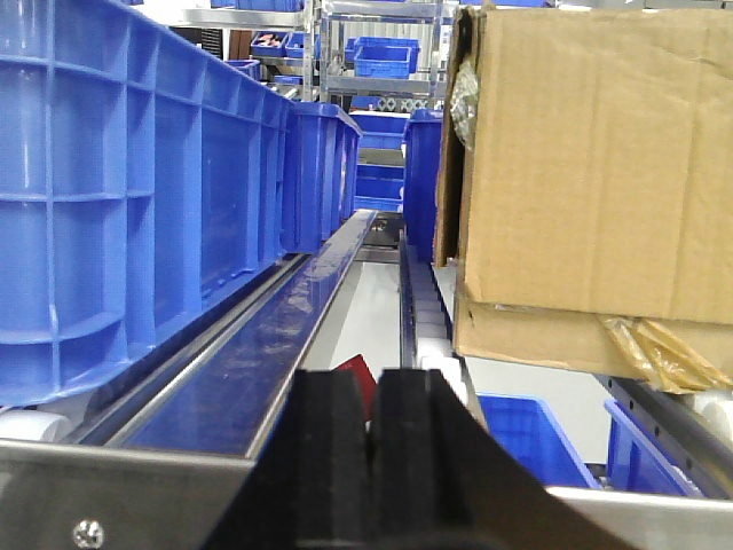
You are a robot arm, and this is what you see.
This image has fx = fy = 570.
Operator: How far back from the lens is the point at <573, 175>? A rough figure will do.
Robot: 29 cm
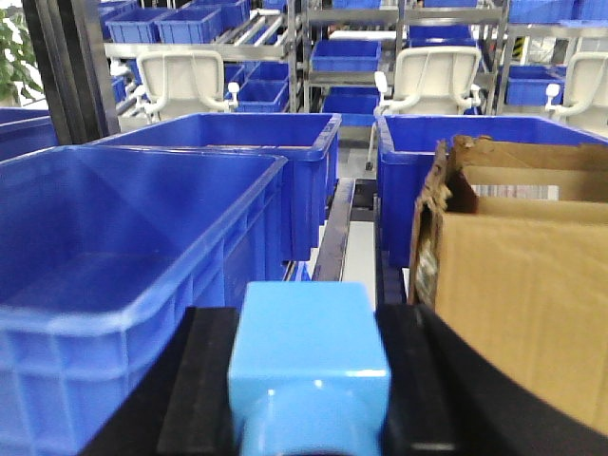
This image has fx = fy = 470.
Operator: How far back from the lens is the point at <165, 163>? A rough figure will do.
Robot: 63 cm
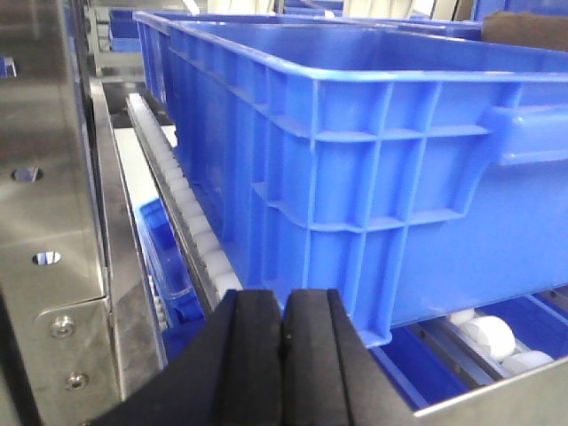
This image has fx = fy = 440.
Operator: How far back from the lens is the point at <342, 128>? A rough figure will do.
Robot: 21 cm
